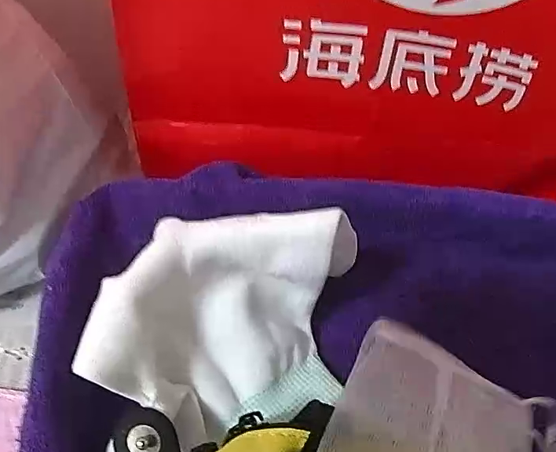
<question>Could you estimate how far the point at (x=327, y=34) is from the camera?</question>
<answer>6.6 inches</answer>
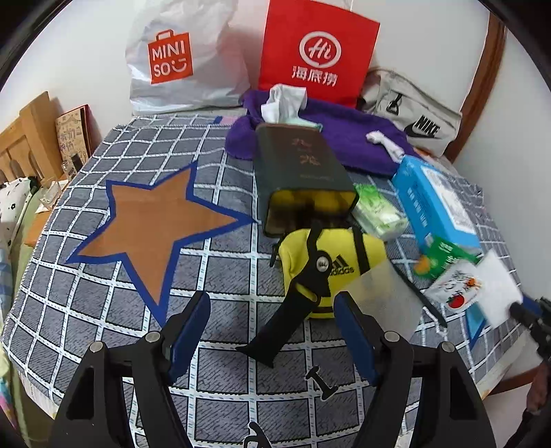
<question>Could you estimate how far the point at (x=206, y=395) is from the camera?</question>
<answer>4.5 inches</answer>
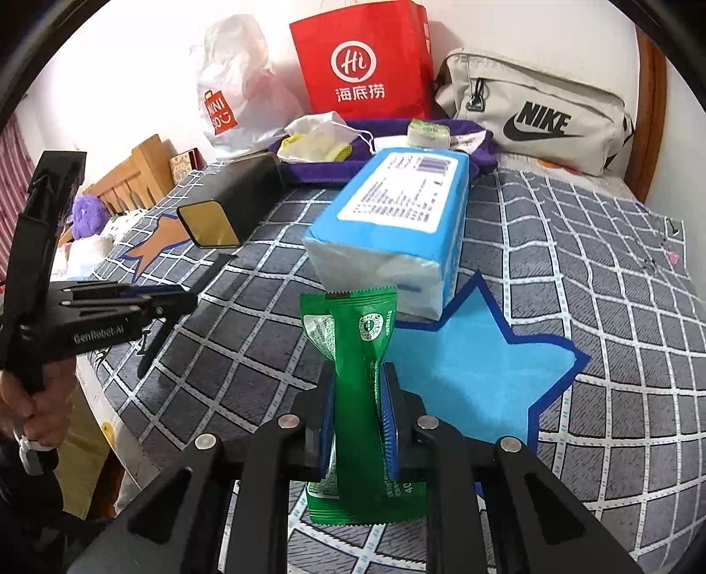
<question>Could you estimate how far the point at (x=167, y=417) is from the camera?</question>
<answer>5.9 inches</answer>
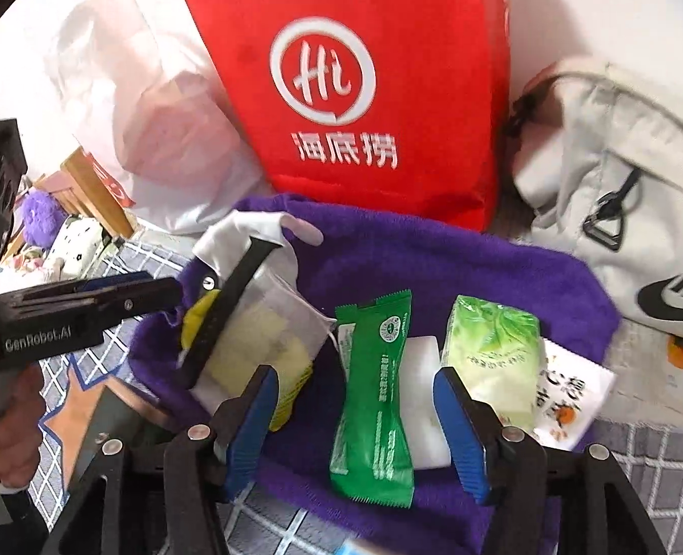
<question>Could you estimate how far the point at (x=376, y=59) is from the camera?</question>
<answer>6.2 inches</answer>
